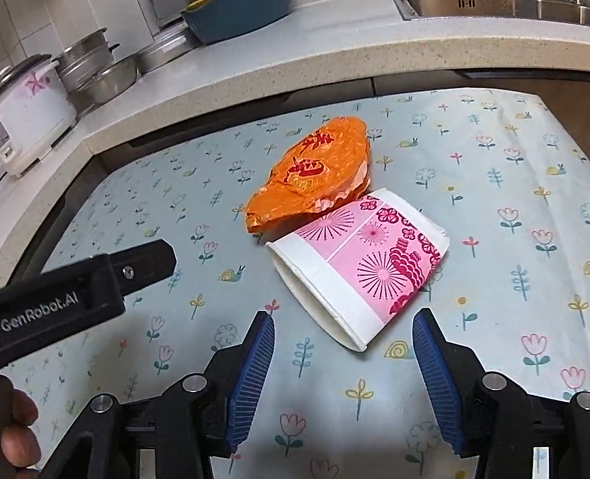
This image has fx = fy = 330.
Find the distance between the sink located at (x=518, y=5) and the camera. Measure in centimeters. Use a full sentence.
Relative to the camera, the sink located at (x=518, y=5) sits at a depth of 52.2 centimeters.
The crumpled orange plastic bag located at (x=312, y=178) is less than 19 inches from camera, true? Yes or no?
Yes.
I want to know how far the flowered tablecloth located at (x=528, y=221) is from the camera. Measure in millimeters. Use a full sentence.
The range from the camera to the flowered tablecloth located at (x=528, y=221) is 184 millimeters.
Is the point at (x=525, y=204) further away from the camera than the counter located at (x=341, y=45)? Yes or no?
No.
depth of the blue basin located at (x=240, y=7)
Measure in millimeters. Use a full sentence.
Looking through the camera, the blue basin located at (x=240, y=7) is about 568 millimeters away.
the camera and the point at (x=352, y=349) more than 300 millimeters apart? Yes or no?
No.
